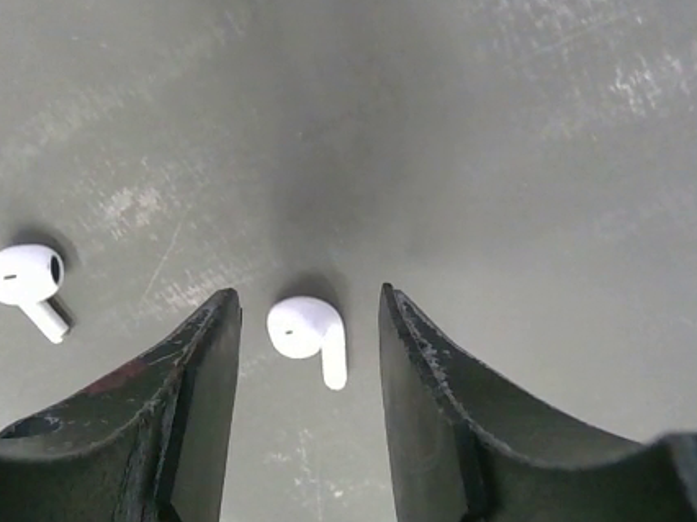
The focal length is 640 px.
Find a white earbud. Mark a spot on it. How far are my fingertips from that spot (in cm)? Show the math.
Where the fingertips would meet: pixel (309, 302), depth ≈ 14.9 cm
White earbud: pixel (305, 324), depth ≈ 16.2 cm
Ahead = object depth - fingertip depth = 16.2 - 14.9 = 1.3 cm
Right of the fingertips ≈ -0.1 cm
Down from the fingertips ≈ 0.8 cm
Distance = √(ahead² + right² + down²) = √(1.3² + (-0.1)² + 0.8²) = 1.5 cm
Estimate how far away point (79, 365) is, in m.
0.19
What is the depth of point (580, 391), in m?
0.17
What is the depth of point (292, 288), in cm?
16.8
